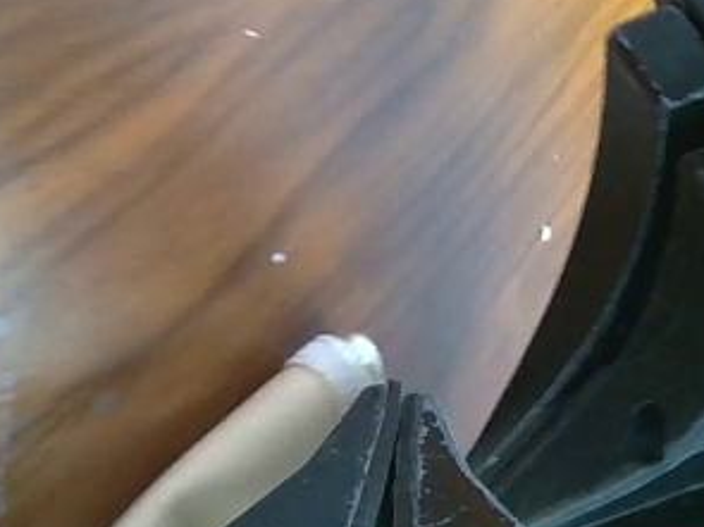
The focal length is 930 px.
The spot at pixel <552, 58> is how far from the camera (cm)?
Depth: 24.4 centimetres.
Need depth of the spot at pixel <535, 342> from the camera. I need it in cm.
Roughly 15.7 centimetres.
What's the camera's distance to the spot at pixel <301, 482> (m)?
Roughly 0.104 metres.
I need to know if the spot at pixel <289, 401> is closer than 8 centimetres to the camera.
nope
